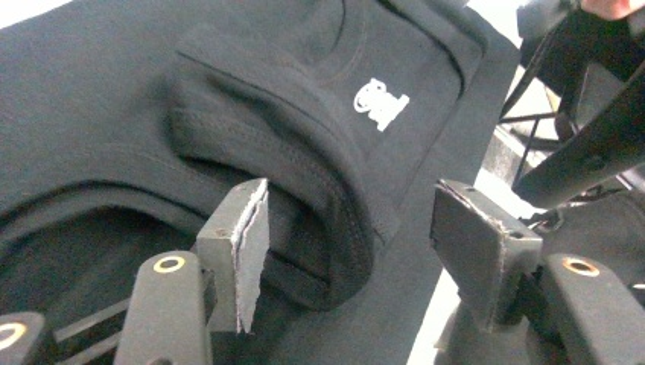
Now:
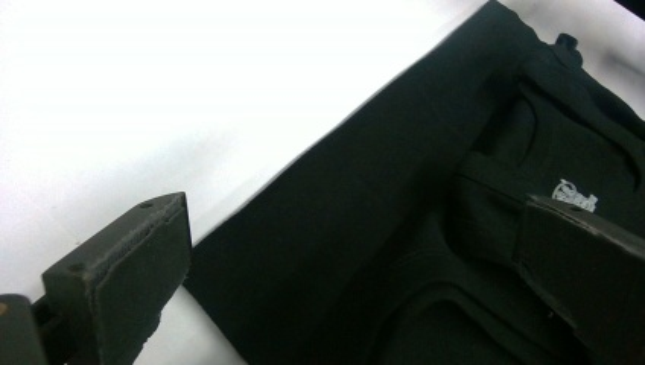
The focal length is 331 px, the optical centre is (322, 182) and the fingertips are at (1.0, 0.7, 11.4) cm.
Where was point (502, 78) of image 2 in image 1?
out of view
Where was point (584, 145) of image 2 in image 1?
[403, 41]
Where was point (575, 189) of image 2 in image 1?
[385, 89]
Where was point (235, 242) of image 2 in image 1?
out of view
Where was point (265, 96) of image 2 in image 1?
out of view
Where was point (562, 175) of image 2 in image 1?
[373, 74]
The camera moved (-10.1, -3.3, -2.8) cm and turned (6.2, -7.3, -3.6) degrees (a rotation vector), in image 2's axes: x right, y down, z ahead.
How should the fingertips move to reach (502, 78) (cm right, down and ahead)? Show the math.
Match in image 1: out of view, so can't triangulate
Depth by eye ≈ 26.8 cm
Right of the camera = (x - centre x) × depth / focal length = (502 - 322) × 26.8 / 331 = 14.6 cm
Down from the camera = (y - centre y) × depth / focal length = (78 - 182) × 26.8 / 331 = -8.4 cm
Offset = (right, down, depth) - fingertips = (14.6, -8.4, 26.8) - (1.0, 0.7, 11.4) = (13.6, -9.1, 15.4) cm
Between the fingers? no
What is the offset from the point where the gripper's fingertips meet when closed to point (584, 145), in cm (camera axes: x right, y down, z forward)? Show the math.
Match in image 1: (403, 41)
Lens distortion: small
Without the rotation = (403, 41) rotated by (-6.2, 7.3, 3.6) degrees = (453, 83)
Shift in x = 453 - 584 = -131 px
Pixels from centre = 453 - 322 = 131 px
Depth = (focal length × move right - pixels from centre × move ahead) / shift = (331 × (-10.1) - 131 × (-2.8)) / (-131) = (-3343.1 - (-366.8)) / (-131) = -2976.3 / (-131) = 22.7 cm
Right of the camera ≈ 18.2 cm
Down from the camera ≈ -2.6 cm
Offset = (right, down, depth) - fingertips = (18.2, -2.6, 22.7) - (1.0, 0.7, 11.4) = (17.2, -3.3, 11.3) cm
Between the fingers? no
